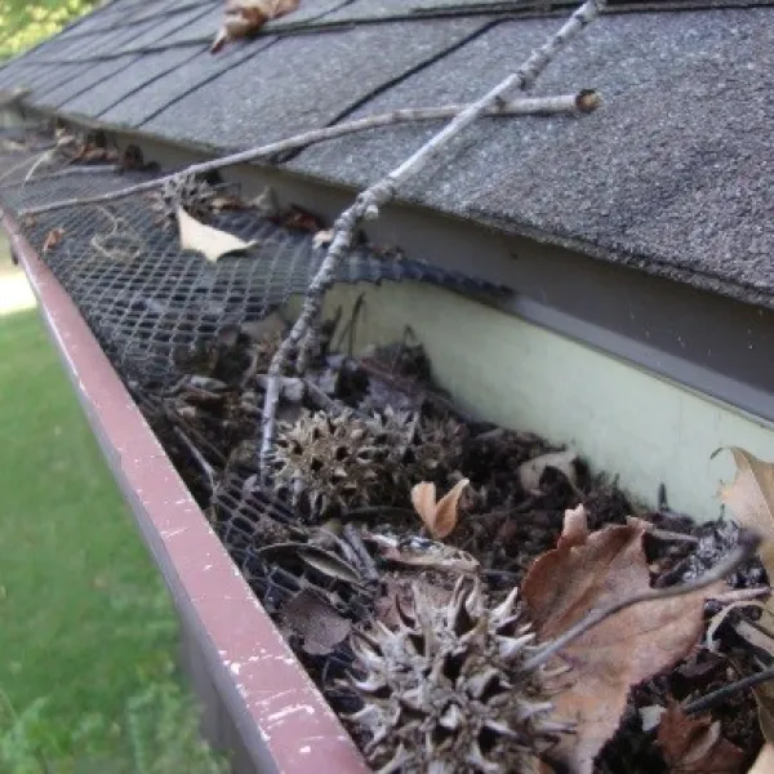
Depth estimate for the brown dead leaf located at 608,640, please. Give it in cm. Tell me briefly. Estimated at 29.4 centimeters.
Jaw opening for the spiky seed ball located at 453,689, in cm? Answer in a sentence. I'd say 3.5 centimeters.
